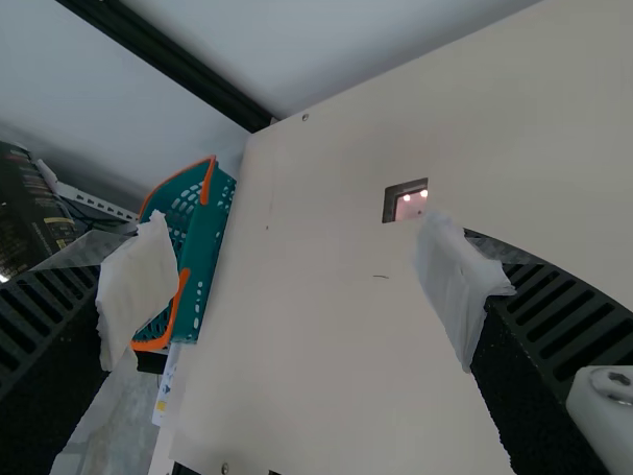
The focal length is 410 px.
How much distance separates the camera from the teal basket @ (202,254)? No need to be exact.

Somewhere near 29 inches.

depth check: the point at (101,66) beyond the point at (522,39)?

yes

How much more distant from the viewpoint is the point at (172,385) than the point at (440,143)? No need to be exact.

The point at (172,385) sits 10 inches further back.

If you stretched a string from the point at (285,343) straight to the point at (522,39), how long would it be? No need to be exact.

roughly 19 inches

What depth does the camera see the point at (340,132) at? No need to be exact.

25 inches, roughly.

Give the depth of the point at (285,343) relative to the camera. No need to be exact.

Its depth is about 22 inches.

